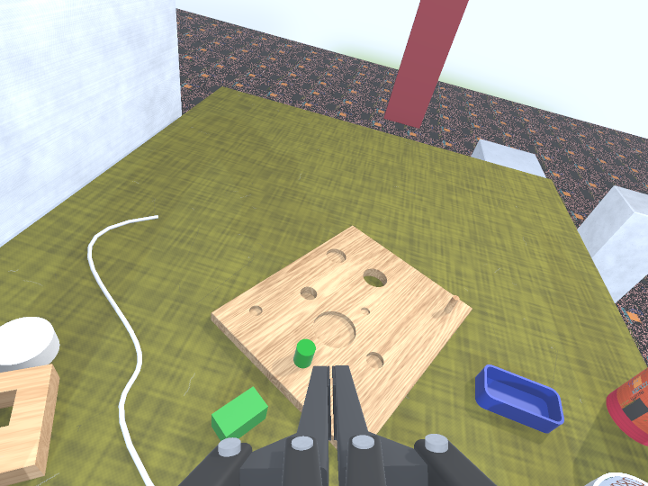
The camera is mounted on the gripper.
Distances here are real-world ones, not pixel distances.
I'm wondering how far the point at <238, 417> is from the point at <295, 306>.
About 11.8 cm
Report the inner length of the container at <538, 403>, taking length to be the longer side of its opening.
About 6.5 cm
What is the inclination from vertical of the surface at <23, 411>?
About 90°
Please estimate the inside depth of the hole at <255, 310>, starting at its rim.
About 0.4 cm
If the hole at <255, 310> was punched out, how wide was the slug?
About 1.2 cm
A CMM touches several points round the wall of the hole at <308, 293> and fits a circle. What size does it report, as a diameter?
About 1.7 cm
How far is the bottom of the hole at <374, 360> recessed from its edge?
About 0.5 cm
